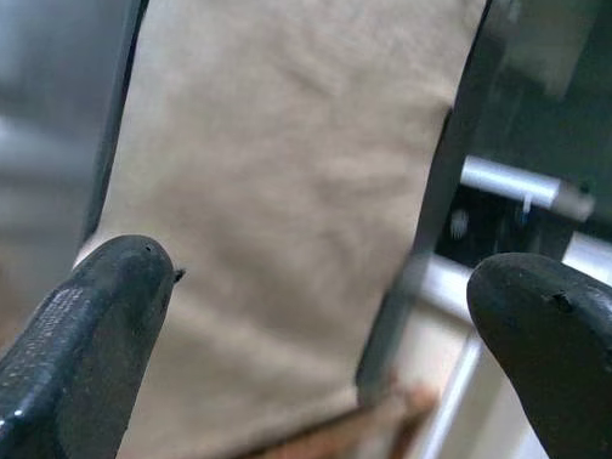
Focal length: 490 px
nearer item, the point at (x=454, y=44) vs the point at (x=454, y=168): the point at (x=454, y=44)
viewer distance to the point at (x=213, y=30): 276 mm
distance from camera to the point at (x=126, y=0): 260 mm
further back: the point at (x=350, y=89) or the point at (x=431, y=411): the point at (x=431, y=411)
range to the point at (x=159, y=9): 261 mm
